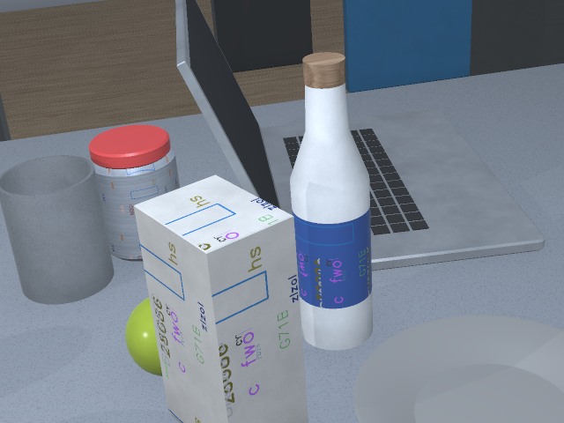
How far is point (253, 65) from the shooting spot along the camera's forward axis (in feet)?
11.53

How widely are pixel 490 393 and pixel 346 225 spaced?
159 mm

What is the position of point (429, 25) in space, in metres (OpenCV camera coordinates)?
(0.550, -0.694, 3.140)

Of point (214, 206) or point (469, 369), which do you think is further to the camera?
point (469, 369)

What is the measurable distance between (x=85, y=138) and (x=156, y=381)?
0.54 m

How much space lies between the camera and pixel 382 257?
0.77 metres

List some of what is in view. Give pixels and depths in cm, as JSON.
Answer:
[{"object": "bottle", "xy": [331, 214], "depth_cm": 61.6}, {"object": "laptop", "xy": [398, 152], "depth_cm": 97.8}]

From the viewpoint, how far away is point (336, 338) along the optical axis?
2.190ft

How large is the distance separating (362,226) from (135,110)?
266.1cm

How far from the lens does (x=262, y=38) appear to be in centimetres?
347.1

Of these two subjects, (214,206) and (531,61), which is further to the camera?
(531,61)

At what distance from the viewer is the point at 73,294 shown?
760 mm

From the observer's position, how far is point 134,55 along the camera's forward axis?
383.3 centimetres

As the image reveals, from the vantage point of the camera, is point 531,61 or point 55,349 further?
point 531,61

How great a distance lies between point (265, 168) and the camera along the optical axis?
896 millimetres

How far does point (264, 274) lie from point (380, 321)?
0.22m

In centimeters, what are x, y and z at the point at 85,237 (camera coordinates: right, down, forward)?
(-17.4, 2.3, 74.7)

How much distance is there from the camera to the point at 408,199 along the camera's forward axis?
2.848 ft
